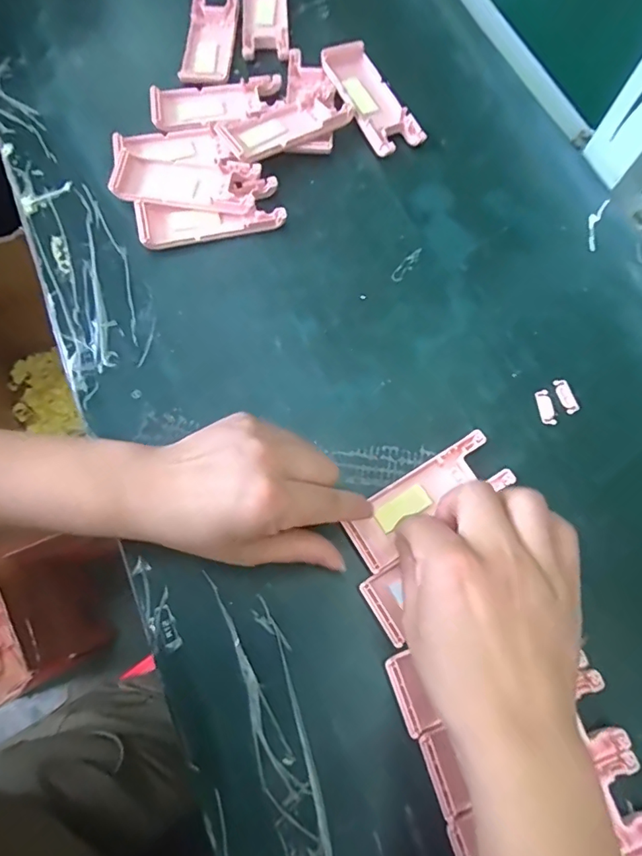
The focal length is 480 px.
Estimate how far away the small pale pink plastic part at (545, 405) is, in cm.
31.7
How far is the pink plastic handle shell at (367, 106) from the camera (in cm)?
38.3
